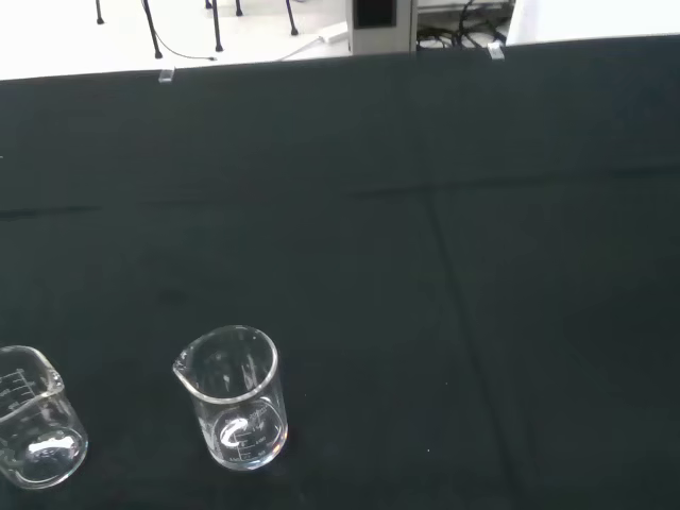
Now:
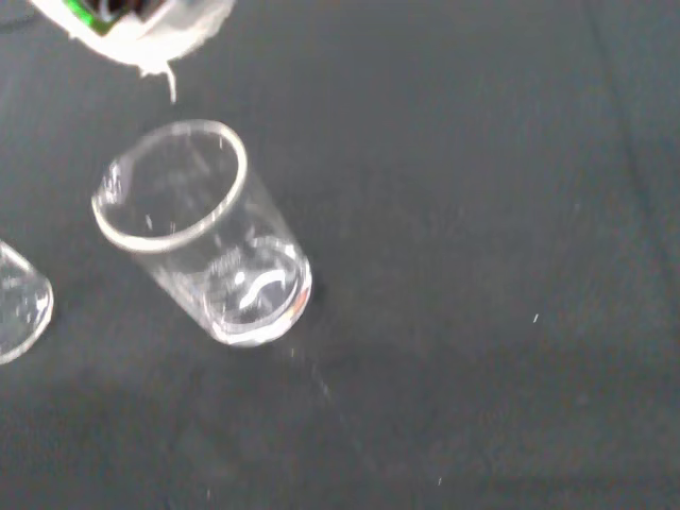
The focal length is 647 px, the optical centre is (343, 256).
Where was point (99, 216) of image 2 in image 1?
[182, 381]
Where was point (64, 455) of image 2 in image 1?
out of view
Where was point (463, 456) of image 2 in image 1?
out of view
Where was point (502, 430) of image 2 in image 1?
out of view
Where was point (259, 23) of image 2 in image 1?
[228, 240]
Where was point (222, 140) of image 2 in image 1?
[257, 337]
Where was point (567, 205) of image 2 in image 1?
[444, 383]
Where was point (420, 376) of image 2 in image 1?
[365, 489]
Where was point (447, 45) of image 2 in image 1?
[363, 272]
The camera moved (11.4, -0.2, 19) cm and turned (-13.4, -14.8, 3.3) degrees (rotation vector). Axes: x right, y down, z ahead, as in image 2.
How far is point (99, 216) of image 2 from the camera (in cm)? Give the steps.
In image 1: (182, 381)
Lens distortion: small
Without the rotation = (182, 381) rotated by (13.4, 14.8, -3.3) degrees = (357, 230)
Shift in x = 357 - 99 = 258 px
Pixels from centre = 357 - 343 = 14 px
Depth = (focal length * move right - pixels from centre * move ahead) / shift = (647 * 11.4 - 14 * 19) / 258 = (7375.8 - 266) / 258 = 7109.8 / 258 = 27.6 cm
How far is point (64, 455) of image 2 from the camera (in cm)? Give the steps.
In image 1: out of view, so can't triangulate
Estimated depth ~ 32.2 cm
